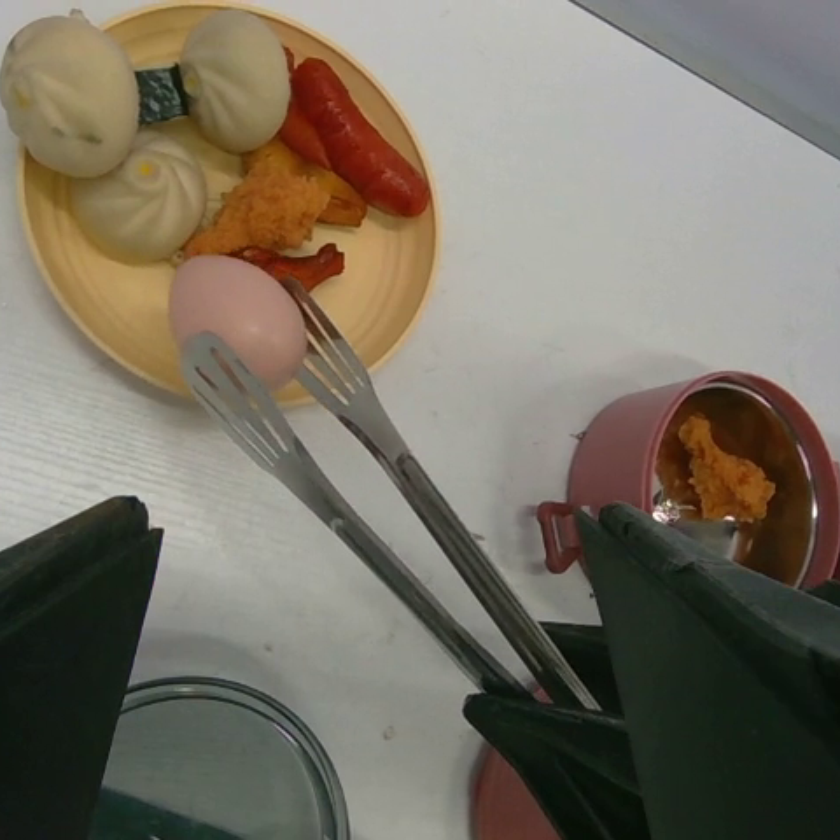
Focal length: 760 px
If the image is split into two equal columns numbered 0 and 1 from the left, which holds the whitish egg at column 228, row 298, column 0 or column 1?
column 0

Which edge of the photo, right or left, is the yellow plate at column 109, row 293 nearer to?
left

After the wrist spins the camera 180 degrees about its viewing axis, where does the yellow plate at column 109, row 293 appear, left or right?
right

